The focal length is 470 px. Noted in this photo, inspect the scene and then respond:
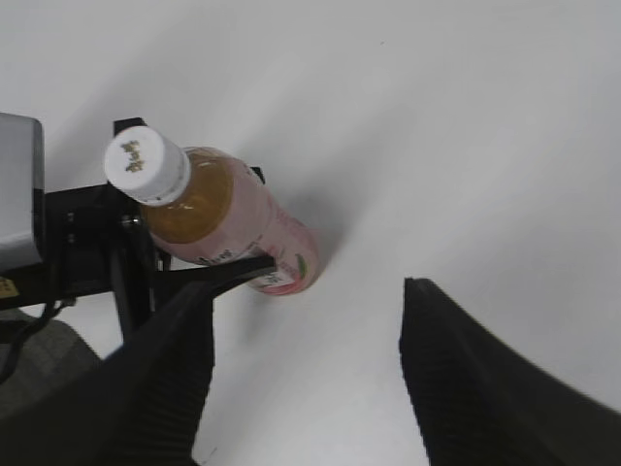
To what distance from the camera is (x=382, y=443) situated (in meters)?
0.331

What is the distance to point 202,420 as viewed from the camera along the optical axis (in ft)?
1.213

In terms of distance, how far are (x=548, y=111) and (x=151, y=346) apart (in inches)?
15.10

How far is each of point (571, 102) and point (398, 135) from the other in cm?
13.6

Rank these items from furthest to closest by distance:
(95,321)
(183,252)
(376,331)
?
(95,321) > (376,331) > (183,252)

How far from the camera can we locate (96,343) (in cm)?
41.3

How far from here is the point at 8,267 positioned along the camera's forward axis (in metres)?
0.238

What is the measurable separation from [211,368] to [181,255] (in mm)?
134

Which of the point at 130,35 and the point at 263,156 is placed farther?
the point at 130,35

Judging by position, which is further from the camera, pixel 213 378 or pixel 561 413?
pixel 213 378

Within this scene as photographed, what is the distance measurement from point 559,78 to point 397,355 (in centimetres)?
25.9

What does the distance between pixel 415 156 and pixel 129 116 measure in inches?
11.73

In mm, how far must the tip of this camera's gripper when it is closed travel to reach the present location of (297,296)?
266

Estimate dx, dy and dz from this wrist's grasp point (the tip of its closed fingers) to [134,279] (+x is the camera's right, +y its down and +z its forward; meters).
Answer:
(-0.097, 0.010, 0.142)

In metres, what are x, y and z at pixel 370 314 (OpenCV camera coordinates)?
(0.044, 0.075, 0.363)

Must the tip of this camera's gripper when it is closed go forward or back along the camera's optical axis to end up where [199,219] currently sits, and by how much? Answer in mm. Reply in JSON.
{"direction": "forward", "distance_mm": 103}

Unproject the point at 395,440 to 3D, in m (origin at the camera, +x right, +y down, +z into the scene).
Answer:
(0.057, 0.154, 0.329)

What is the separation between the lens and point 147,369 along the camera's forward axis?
0.079 m

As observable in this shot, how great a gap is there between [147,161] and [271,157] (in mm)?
243

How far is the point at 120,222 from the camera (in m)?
0.267

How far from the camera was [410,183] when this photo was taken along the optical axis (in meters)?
0.392

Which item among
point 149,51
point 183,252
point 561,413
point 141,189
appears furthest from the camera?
point 149,51

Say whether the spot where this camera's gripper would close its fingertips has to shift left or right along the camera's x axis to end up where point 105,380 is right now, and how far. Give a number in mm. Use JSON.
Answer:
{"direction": "left", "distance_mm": 32}

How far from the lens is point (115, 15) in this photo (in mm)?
556

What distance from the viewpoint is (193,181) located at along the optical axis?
8.59 inches

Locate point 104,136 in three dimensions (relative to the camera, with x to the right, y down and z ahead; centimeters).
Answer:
(-21.6, -8.2, 49.6)

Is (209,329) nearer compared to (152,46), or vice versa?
(209,329)
